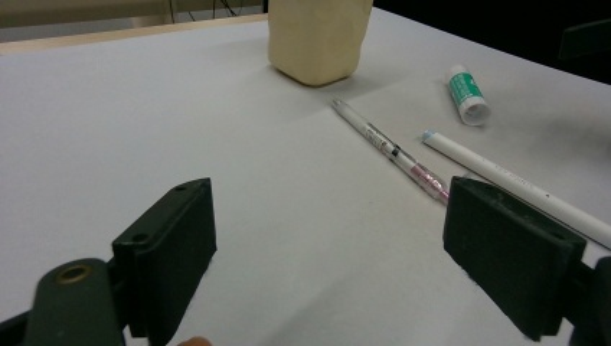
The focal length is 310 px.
What's the distance from my viewpoint to the point at x=587, y=195? (Unit: millimetres) Digits only.
242
Guess how far the point at x=74, y=191 is from the lens. (Unit: millimetres) Digits only.
187
Tell me which of the point at x=346, y=329 and the point at x=523, y=126 is more distant from the lens.
point at x=523, y=126
